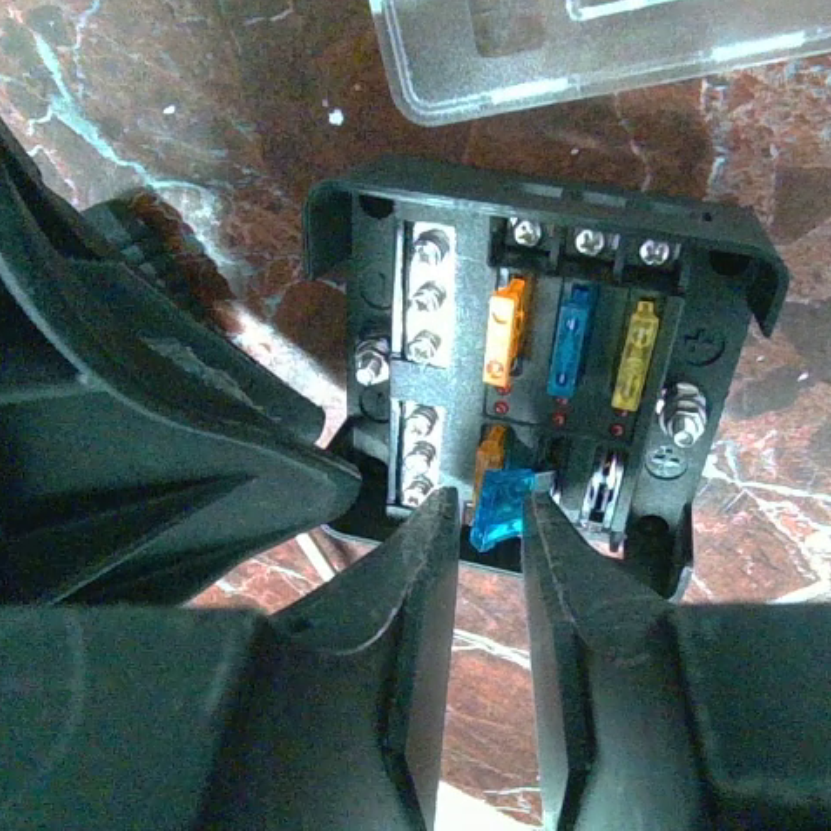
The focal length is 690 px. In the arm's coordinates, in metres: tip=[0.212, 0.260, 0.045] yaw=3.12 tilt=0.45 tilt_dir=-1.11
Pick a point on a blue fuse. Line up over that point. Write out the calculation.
Blue fuse: pixel (499, 511)
Where the gripper would land: (470, 497)
Gap right in the picture ≈ 0.006 m
Gap up in the picture ≈ -0.003 m
Picture right, in the arm's axes = (cos(yaw), sin(yaw)) = (cos(3.12), sin(3.12)) = (-1.000, 0.022)
Picture up, in the arm's axes = (-sin(yaw), cos(yaw)) = (-0.022, -1.000)
Move = gap right × picture right + gap up × picture up = 0.006 × (-1.000, 0.022) + (-0.003) × (-0.022, -1.000) = (-0.006, 0.003) m
Goal = tip + move = (0.212, 0.260) + (-0.006, 0.003) = (0.206, 0.263) m
Distance to move = √((-0.006)² + 0.003²) = 0.007 m
Lined up already (within 0.02 m)? 0.007 < 0.02, so yes
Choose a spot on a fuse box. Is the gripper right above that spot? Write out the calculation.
Fuse box: pixel (533, 195)
Where the gripper would land: (470, 497)
Gap right in the picture ≈ 0.012 m
Gap up in the picture ≈ 0.063 m
Picture right, in the arm's axes = (cos(yaw), sin(yaw)) = (cos(3.12), sin(3.12)) = (-1.000, 0.022)
Picture up, in the arm's axes = (-sin(yaw), cos(yaw)) = (-0.022, -1.000)
Move = gap right × picture right + gap up × picture up = 0.012 × (-1.000, 0.022) + 0.063 × (-0.022, -1.000) = (-0.013, -0.063) m
Goal = tip + move = (0.212, 0.260) + (-0.013, -0.063) = (0.199, 0.197) m
Distance to move = √((-0.013)² + (-0.063)²) = 0.064 m
Lined up (within 0.02 m)? 0.064 ≥ 0.02, so no
